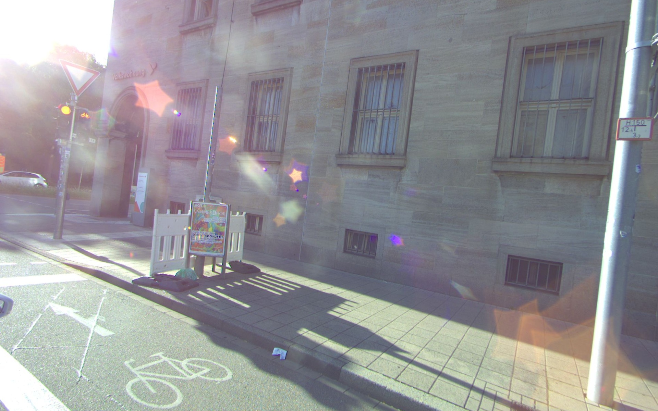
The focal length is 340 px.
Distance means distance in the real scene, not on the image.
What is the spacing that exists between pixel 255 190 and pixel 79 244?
4.35m

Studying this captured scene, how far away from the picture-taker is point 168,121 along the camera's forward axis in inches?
455

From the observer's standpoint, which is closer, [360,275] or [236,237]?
[236,237]

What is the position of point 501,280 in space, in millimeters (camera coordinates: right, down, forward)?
(3077, 1139, 6086)

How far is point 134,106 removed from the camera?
13762 mm

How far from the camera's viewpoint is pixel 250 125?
939cm

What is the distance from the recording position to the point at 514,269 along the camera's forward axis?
6149 millimetres

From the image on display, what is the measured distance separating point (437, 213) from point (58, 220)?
1248 centimetres

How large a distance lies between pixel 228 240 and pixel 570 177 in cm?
580

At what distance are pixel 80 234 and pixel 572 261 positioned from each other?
11640 mm

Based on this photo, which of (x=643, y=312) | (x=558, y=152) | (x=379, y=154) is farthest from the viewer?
(x=379, y=154)

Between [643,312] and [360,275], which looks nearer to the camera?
[643,312]

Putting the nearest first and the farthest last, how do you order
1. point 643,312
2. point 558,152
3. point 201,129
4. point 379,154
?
point 643,312 → point 558,152 → point 379,154 → point 201,129

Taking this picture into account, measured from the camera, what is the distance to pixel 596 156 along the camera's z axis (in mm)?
5439

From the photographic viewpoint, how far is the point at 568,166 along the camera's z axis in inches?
219

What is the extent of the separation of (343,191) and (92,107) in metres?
42.3

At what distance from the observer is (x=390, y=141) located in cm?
767

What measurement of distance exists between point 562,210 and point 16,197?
25161 mm

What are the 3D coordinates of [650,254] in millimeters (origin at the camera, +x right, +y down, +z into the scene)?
(4701, 560, 4964)

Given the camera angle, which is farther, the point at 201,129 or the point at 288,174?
the point at 201,129

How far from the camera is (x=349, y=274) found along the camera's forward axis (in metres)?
7.52

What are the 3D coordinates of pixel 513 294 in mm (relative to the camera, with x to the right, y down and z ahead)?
(3215, 1349, 5943)

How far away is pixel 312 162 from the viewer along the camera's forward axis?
27.4ft
